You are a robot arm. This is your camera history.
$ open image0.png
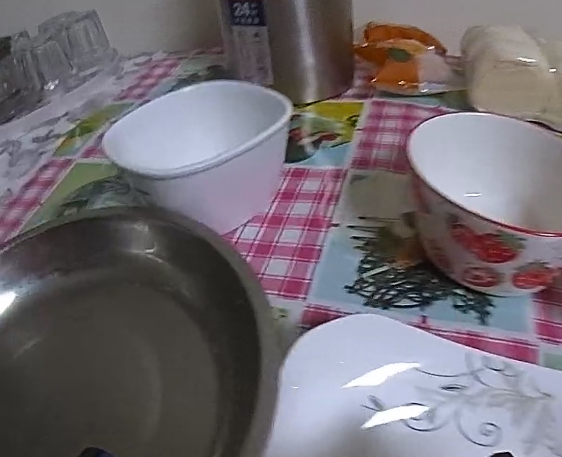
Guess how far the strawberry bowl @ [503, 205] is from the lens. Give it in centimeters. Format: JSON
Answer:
{"value_cm": 26.1}
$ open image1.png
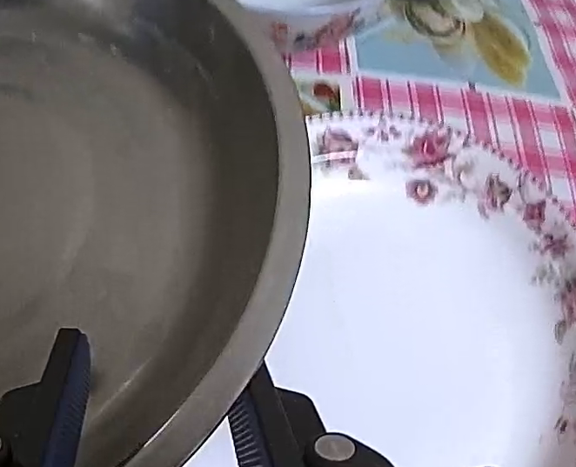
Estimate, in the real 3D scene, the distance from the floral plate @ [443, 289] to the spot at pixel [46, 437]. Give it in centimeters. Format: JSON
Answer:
{"value_cm": 15.0}
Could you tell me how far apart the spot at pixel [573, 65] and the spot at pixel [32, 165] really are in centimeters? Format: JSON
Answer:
{"value_cm": 28.2}
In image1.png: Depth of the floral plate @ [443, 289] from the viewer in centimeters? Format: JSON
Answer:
{"value_cm": 19.1}
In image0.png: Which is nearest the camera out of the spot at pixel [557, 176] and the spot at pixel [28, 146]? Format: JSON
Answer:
{"value": "spot at pixel [557, 176]"}
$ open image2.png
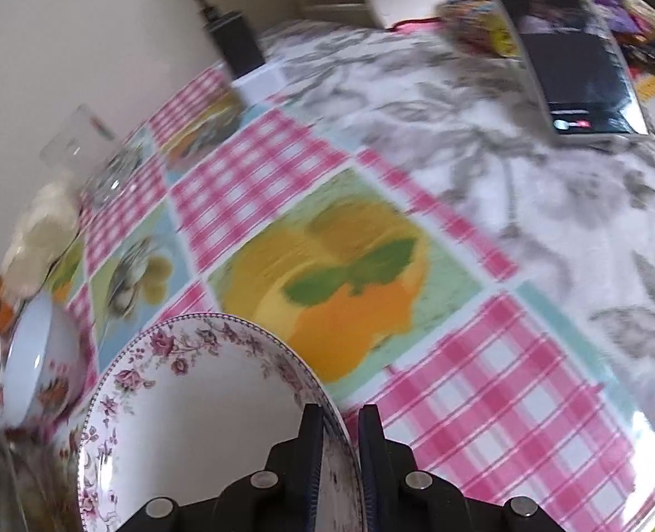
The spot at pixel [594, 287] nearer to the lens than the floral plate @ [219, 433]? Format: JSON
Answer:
{"value": true}
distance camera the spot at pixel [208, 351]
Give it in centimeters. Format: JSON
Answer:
{"value_cm": 15.6}
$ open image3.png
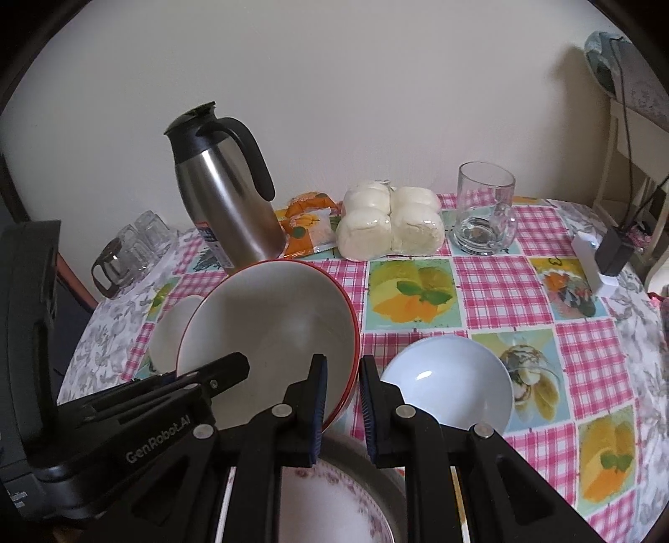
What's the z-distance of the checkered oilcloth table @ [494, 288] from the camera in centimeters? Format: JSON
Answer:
{"value_cm": 28.7}
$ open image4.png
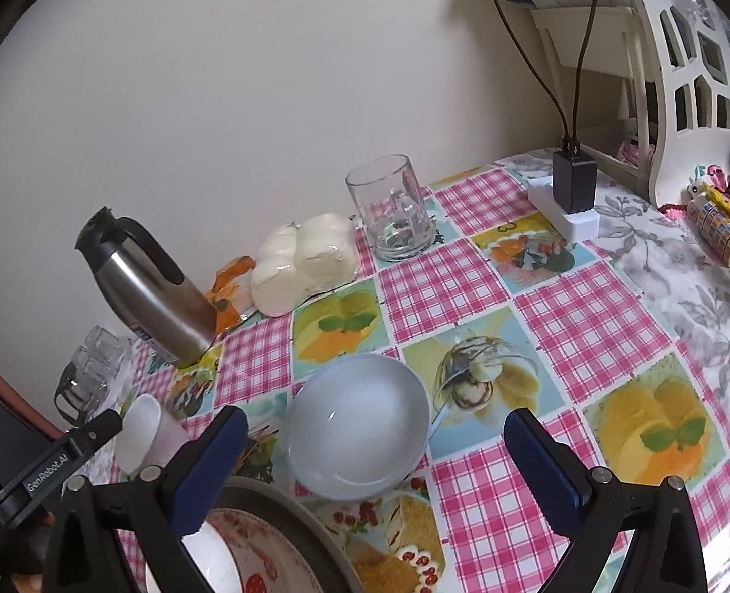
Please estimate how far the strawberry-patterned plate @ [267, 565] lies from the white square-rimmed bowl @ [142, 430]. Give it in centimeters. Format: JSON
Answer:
{"value_cm": 28.6}
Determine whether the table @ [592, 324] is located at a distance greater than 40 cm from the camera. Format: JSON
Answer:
{"value": false}
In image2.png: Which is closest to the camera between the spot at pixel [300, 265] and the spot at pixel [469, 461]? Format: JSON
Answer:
{"value": "spot at pixel [469, 461]"}
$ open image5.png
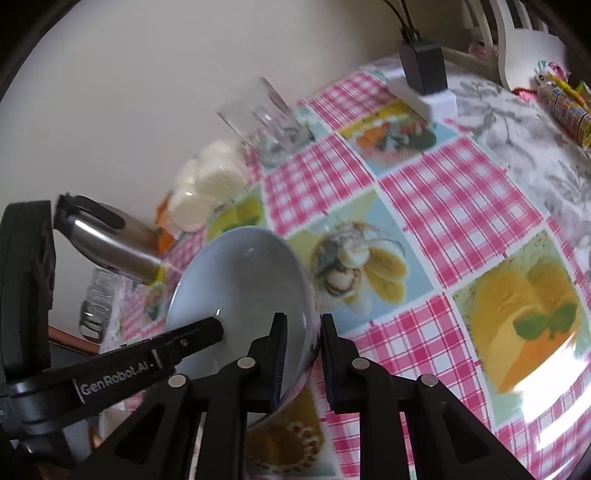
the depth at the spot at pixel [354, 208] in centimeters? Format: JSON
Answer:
{"value_cm": 21.3}
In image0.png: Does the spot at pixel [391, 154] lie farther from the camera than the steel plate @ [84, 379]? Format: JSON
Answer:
{"value": true}
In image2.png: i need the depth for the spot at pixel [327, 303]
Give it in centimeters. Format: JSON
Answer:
{"value_cm": 16.7}
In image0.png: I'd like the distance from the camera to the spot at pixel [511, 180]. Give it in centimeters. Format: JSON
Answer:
{"value_cm": 25.3}
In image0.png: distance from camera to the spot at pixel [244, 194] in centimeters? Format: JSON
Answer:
{"value_cm": 26.0}
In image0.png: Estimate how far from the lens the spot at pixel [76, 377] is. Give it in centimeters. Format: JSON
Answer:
{"value_cm": 20.5}
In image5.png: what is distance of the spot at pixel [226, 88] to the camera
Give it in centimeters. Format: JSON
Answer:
{"value_cm": 33.5}
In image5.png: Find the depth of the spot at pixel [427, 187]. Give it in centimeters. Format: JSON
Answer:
{"value_cm": 17.9}
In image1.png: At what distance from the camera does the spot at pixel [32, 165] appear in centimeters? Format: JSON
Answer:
{"value_cm": 15.8}
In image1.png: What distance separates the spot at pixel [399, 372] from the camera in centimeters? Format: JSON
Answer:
{"value_cm": 17.7}
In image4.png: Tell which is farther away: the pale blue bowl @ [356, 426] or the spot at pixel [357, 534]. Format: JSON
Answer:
{"value": "pale blue bowl @ [356, 426]"}
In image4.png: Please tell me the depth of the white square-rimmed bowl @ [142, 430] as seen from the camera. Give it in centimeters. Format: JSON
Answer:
{"value_cm": 31.7}
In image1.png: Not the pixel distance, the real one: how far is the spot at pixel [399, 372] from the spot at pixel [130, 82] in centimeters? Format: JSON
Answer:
{"value_cm": 13.5}
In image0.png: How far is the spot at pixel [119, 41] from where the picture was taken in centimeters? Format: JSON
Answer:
{"value_cm": 62.4}
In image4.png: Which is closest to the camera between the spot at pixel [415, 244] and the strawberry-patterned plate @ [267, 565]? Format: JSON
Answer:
{"value": "strawberry-patterned plate @ [267, 565]"}
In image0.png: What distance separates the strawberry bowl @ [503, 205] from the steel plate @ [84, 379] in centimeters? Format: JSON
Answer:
{"value_cm": 26.8}
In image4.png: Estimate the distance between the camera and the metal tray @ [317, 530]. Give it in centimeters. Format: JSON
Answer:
{"value_cm": 14.5}
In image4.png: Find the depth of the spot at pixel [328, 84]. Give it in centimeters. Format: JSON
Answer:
{"value_cm": 40.3}
